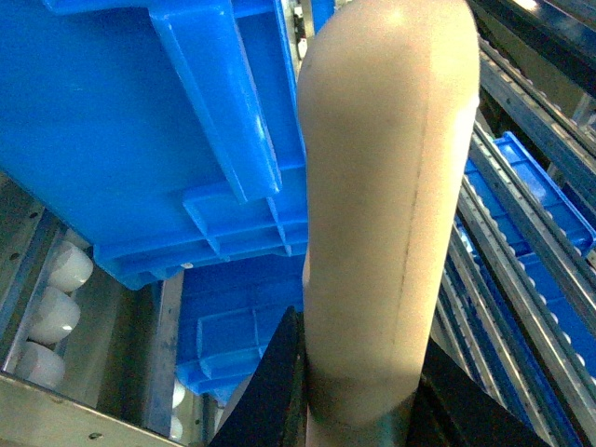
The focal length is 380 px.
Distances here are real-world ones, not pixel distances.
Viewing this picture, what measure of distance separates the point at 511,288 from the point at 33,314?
0.684 metres

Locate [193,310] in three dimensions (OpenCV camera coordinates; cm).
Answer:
(-10.6, 7.5, 36.0)

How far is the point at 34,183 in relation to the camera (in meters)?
0.199

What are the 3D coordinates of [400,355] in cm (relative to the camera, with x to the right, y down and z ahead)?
(1.7, 2.2, 6.8)

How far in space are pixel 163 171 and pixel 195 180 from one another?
0.017 meters

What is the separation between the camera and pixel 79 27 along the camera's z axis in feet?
0.444

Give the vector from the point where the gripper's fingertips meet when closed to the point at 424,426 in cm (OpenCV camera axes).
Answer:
(1.4, 1.4, -3.0)

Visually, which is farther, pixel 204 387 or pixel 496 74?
pixel 496 74

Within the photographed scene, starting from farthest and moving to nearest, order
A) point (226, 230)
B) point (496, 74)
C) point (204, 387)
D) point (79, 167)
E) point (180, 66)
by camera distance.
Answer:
1. point (496, 74)
2. point (204, 387)
3. point (226, 230)
4. point (79, 167)
5. point (180, 66)

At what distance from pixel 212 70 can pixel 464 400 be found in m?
0.130

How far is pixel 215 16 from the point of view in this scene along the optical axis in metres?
0.124

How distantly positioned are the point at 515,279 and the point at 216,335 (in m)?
0.552

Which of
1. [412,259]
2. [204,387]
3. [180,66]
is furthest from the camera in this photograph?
[204,387]

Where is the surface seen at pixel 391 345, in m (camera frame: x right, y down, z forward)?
(0.015, 0.020, 0.067)

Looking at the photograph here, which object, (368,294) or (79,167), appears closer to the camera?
(368,294)

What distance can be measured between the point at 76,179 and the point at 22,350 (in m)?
0.129

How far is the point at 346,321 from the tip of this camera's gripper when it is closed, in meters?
0.035

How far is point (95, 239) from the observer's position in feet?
0.804

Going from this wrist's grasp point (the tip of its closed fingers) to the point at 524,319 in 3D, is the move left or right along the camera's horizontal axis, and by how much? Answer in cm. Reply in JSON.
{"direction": "right", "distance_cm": 36.6}

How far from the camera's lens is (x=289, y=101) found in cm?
16.5

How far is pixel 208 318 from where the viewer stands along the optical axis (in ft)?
1.158

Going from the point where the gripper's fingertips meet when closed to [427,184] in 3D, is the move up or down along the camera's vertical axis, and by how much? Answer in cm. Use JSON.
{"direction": "up", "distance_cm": 3.0}

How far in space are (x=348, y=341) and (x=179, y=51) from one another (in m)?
0.114

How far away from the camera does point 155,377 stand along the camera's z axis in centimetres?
27.1

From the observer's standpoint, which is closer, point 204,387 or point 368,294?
point 368,294

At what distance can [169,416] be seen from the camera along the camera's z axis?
30.1 centimetres

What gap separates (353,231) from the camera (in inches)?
2.35
